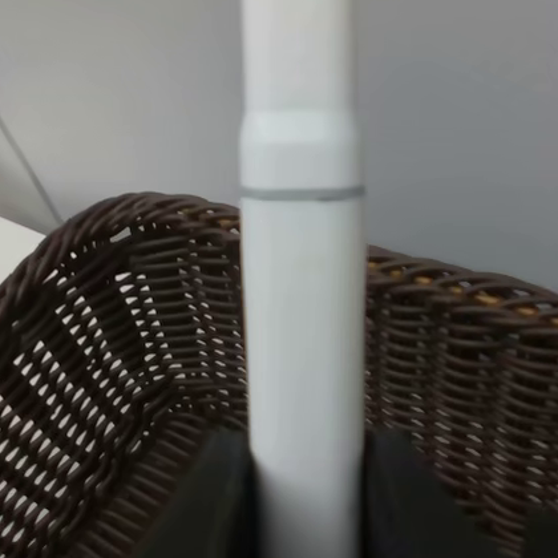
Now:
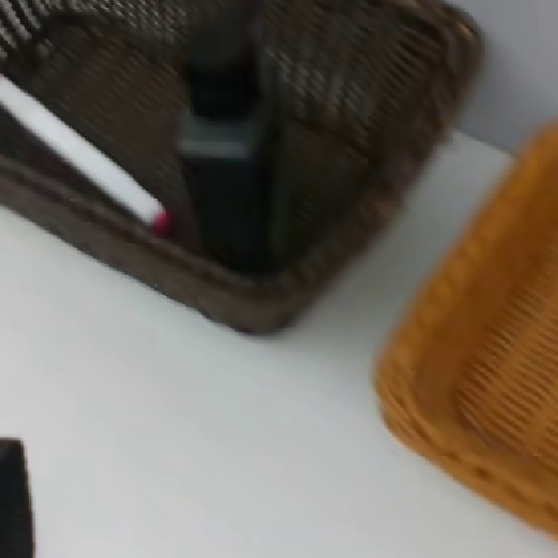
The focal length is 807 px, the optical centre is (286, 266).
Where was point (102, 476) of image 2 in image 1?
out of view
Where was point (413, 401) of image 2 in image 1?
out of view
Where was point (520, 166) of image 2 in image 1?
out of view
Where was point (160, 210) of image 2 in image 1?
out of view
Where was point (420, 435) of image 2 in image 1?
out of view
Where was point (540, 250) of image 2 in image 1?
out of view
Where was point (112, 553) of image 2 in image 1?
out of view
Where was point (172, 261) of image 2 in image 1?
out of view
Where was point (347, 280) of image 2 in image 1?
out of view
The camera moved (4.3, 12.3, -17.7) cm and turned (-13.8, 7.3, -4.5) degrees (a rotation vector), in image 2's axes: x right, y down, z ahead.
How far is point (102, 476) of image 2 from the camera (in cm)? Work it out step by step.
Match in image 1: out of view, so can't triangulate
Depth by eye ~ 38.9 cm
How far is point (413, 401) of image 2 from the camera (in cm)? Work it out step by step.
Match in image 1: out of view, so can't triangulate
Depth by eye ~ 33.8 cm
